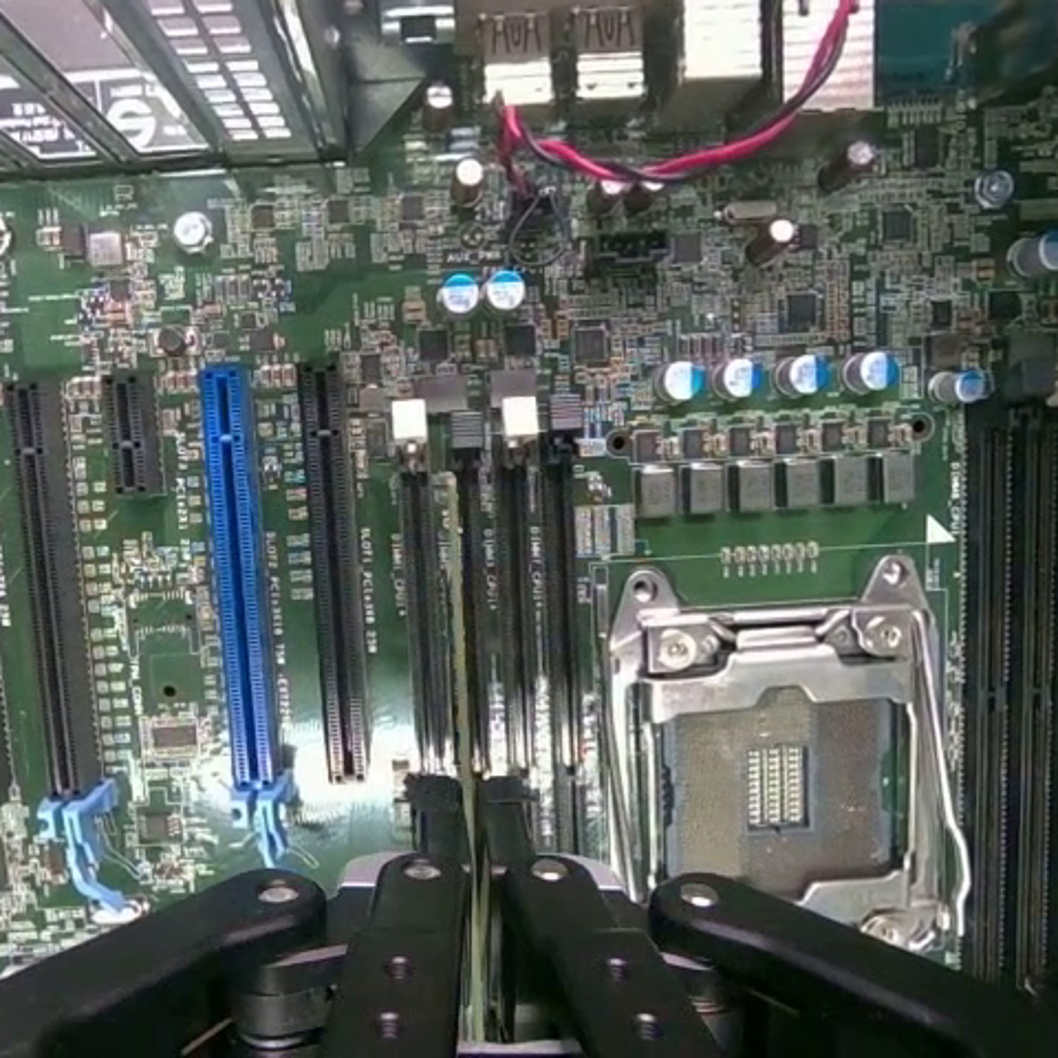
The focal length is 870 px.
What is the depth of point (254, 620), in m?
0.18
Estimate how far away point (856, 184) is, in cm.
18.5
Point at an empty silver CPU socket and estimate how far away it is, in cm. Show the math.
Position in the image: (776, 770)
Opposite edges: (602, 766), (944, 751)
Size in pixels = √((944 − 602)² + (766 − 751)²) = 342 px
Physical size ≈ 7.7 cm
Depth = focal length × physical size / size in pixels = 870 × 7.7 / 342 = 19.6 cm
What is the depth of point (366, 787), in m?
0.20
